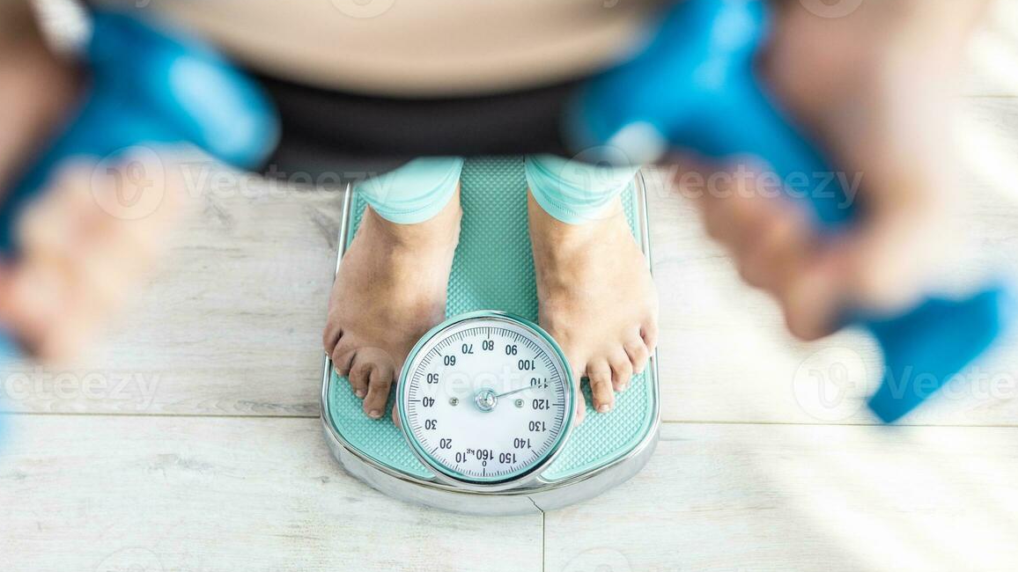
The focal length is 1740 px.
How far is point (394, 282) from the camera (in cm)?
132.0
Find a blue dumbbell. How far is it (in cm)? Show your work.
Location: (750, 125)
Opposite edges: (645, 51), (964, 365)
Apparent size = sqrt((964 - 645)**2 + (365 - 51)**2) = 448 px
Actual size ~ 19.3 cm
Depth = focal length * actual size / apparent size = 1740 * 19.3 / 448 = 75.0 cm
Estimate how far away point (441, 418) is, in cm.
129.0
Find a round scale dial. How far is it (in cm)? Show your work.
Location: (486, 399)
Opposite edges: (395, 402), (574, 395)
Apparent size = sqrt((574 - 395)**2 + (402 - 395)**2) = 179 px
Actual size ~ 13.2 cm
Depth = focal length * actual size / apparent size = 1740 * 13.2 / 179 = 128.3 cm
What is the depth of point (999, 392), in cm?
137.3
